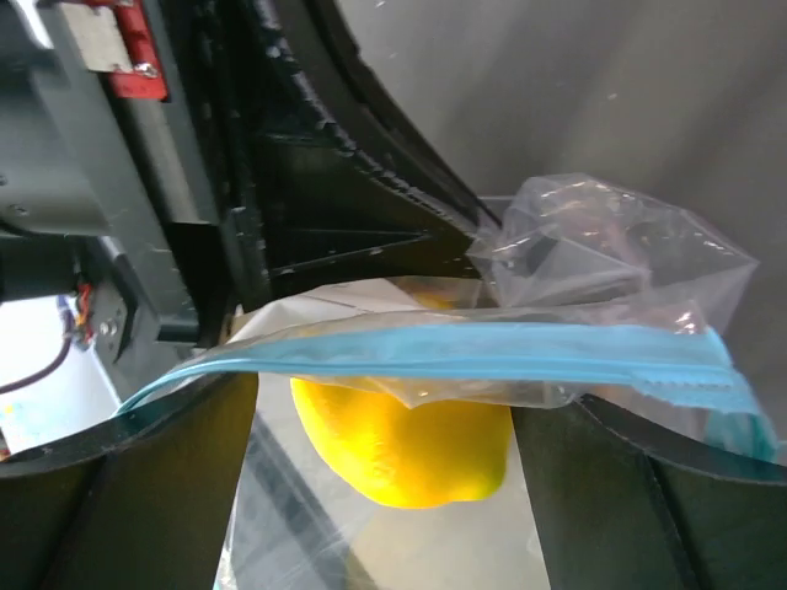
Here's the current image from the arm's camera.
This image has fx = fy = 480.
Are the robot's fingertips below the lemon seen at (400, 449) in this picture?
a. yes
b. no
b. no

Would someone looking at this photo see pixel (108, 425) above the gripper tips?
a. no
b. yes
a. no

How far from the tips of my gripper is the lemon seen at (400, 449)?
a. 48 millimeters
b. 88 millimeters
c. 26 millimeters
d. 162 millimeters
c. 26 millimeters

